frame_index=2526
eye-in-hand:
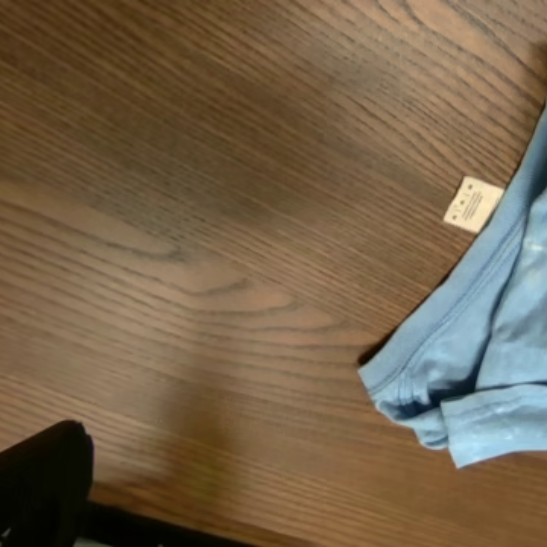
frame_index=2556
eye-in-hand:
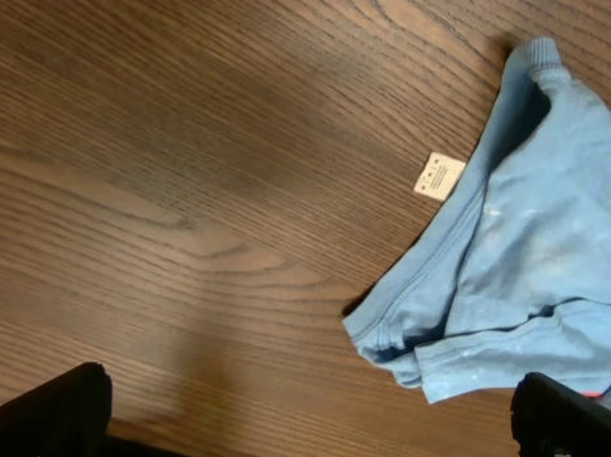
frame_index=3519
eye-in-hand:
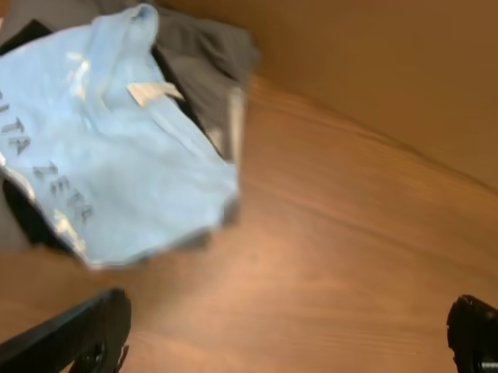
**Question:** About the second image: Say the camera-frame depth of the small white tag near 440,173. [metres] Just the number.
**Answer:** 0.257

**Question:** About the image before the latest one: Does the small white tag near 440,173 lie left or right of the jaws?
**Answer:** right

